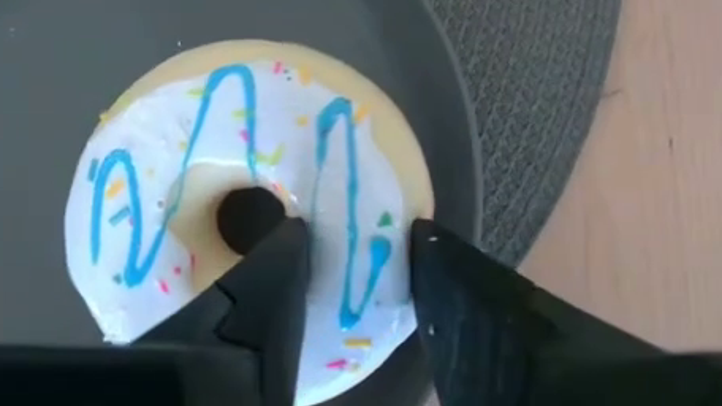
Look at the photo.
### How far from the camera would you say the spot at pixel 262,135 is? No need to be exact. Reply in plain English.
It's roughly 4 in from the lens.

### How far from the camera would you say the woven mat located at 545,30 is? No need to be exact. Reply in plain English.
It's roughly 6 in from the lens.

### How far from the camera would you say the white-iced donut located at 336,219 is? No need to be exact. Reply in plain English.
It's roughly 4 in from the lens.

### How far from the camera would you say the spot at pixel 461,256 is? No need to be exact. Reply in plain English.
It's roughly 4 in from the lens.

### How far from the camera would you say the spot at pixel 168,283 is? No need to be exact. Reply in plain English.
It's roughly 4 in from the lens.

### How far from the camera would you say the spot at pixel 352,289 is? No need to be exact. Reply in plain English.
It's roughly 4 in from the lens.

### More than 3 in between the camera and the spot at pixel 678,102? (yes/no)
Yes

